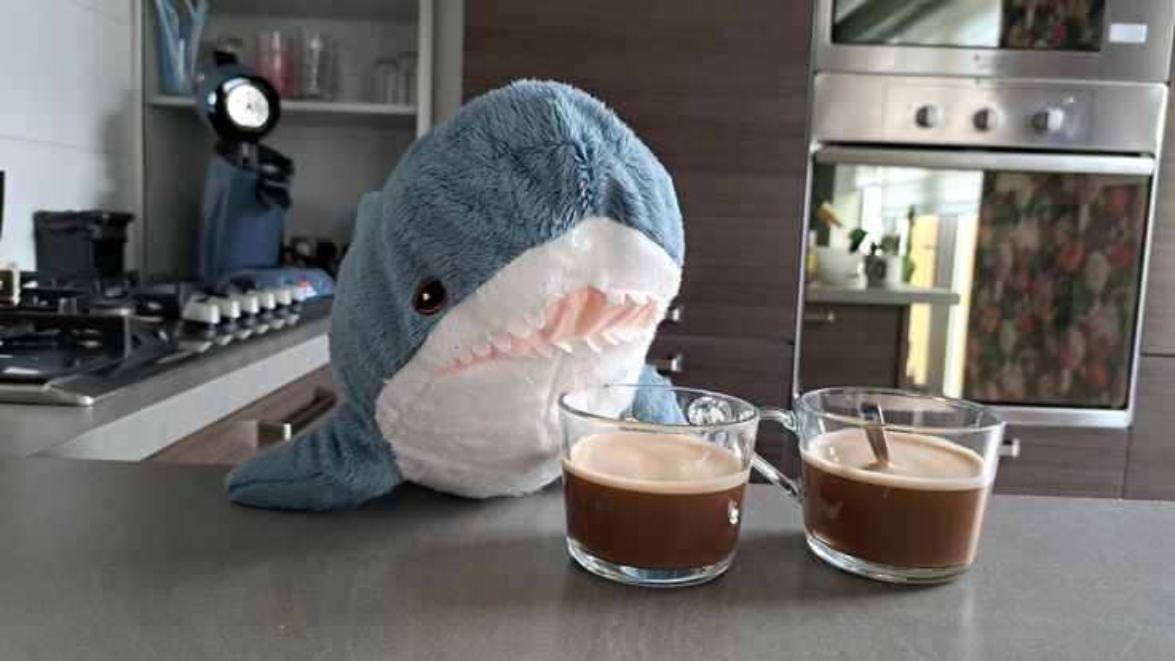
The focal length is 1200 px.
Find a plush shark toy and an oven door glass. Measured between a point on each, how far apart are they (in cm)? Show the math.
Plush shark toy: pixel (484, 302), depth ≈ 64.8 cm
Oven door glass: pixel (976, 273), depth ≈ 173.0 cm
Gap across the image ≈ 61.9 cm
Depth gap = 173.0 - 64.8 = 108.2 cm
Straight-line distance = sqrt(gap across the image^2 + depth gap^2) = sqrt(61.9^2 + 108.2^2) = 124.7 cm
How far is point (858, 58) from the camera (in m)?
1.652
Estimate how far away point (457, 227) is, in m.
0.648
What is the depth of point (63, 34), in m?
1.579
